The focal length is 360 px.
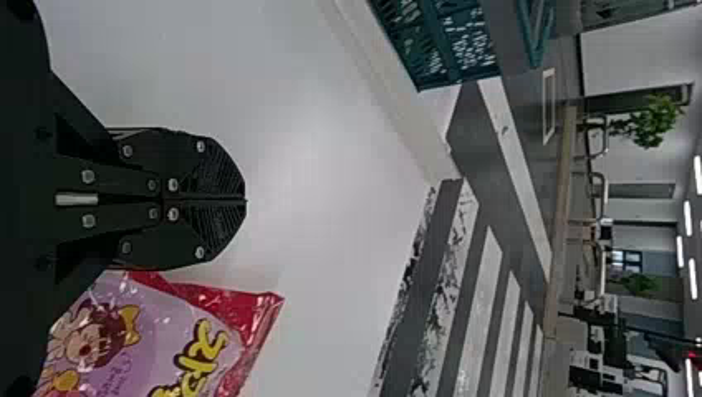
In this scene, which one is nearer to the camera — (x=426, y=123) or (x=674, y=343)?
(x=426, y=123)

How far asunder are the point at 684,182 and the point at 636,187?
4.288 feet

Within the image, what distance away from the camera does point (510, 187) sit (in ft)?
12.513

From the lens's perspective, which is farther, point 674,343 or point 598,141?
point 598,141

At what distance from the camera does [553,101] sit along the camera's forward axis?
6175mm

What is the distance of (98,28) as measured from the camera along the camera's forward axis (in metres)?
0.202

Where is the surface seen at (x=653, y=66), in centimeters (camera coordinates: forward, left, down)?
(819.4, -681.2, -299.3)

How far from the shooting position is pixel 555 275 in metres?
5.908

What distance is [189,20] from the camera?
0.244m

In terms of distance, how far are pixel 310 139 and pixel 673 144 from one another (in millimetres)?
12444

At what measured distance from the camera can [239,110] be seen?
10.86 inches

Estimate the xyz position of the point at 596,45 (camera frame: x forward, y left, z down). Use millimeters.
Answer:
(8258, -5565, -3518)

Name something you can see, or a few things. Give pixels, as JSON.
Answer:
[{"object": "red bag", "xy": [191, 339]}]

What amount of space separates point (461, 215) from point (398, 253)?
7.627ft

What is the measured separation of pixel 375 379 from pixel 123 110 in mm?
1849

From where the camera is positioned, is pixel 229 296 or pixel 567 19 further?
pixel 567 19

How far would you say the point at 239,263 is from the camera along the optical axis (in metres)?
0.276

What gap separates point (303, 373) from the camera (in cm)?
33.0
